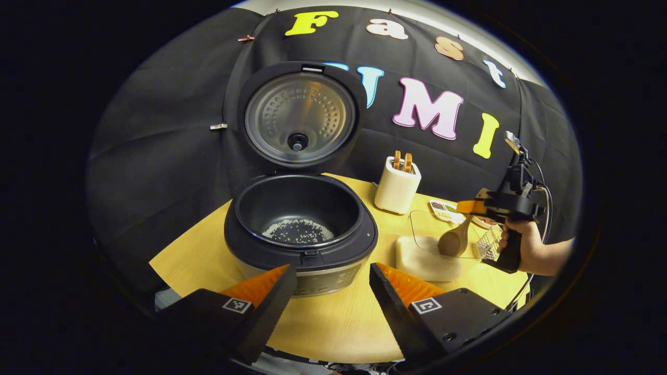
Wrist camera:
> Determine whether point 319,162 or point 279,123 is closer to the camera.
Point 279,123.
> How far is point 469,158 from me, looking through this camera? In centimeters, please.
Around 60.4 centimeters.
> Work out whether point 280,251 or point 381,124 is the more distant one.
Point 381,124.
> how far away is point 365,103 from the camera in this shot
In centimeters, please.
Around 24.2 centimeters.
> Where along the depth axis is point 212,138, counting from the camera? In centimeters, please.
Around 65.3 centimeters.
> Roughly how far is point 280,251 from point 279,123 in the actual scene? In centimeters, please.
Around 24.2 centimeters.
